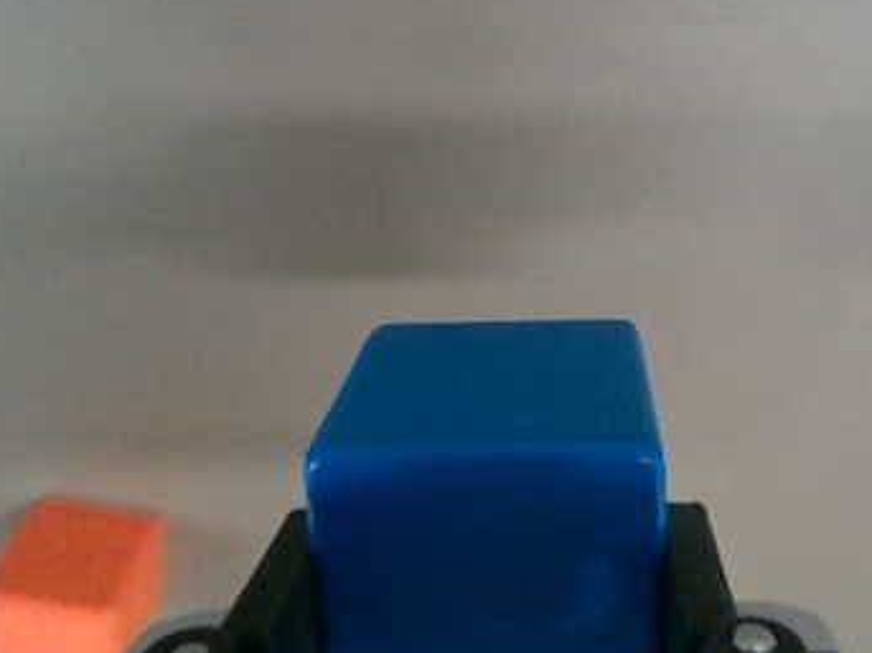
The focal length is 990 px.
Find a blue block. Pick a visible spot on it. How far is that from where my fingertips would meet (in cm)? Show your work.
Where the fingertips would meet: pixel (495, 550), depth ≈ 16.4 cm
Blue block: pixel (484, 466), depth ≈ 13.1 cm
Ahead = object depth - fingertip depth = 13.1 - 16.4 = -3.3 cm
Right of the fingertips ≈ 0.1 cm
Down from the fingertips ≈ -2.3 cm
Distance = √(ahead² + right² + down²) = √((-3.3)² + 0.1² + (-2.3)²) = 4.0 cm
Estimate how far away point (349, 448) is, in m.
0.133
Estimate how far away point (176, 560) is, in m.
0.401
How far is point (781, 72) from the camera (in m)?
0.294
